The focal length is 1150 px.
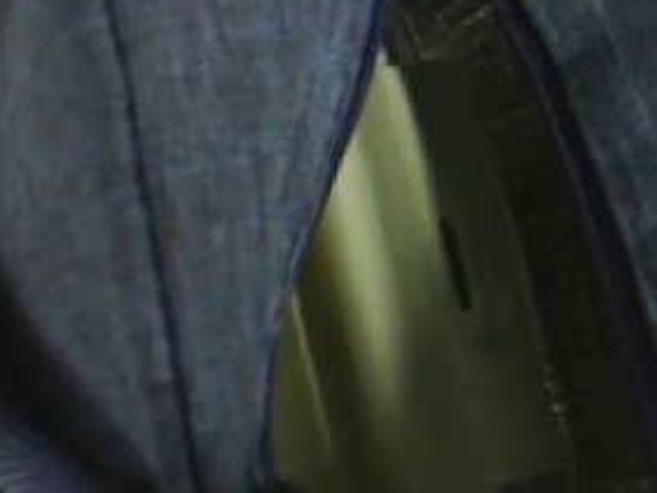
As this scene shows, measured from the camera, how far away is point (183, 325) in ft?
0.35

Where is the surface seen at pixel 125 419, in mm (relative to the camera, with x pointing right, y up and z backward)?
(-19, -17, -108)

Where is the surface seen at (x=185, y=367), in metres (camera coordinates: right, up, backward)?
(-0.013, -0.011, -0.106)

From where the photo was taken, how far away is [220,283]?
4.26 inches

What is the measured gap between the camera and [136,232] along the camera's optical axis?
0.11m

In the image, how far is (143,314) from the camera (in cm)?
10.6

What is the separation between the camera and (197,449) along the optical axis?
4.16 inches

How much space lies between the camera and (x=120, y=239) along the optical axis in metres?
0.11

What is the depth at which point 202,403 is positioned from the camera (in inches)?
4.19

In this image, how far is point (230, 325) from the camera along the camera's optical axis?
10.8cm

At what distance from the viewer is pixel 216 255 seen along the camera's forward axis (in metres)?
0.11
